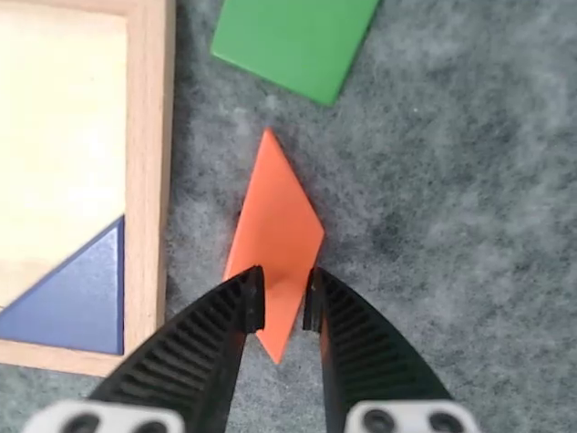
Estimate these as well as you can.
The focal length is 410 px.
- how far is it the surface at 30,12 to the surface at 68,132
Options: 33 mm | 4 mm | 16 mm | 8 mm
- 33 mm
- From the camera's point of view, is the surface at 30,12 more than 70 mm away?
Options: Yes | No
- Yes
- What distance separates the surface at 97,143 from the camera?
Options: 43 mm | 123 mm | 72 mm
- 123 mm
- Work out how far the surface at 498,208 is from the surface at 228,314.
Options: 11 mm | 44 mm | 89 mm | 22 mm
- 89 mm
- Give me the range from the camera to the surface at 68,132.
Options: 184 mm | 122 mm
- 122 mm
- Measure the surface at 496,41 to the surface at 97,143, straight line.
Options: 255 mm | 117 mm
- 117 mm
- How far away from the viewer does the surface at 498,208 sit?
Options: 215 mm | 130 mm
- 130 mm
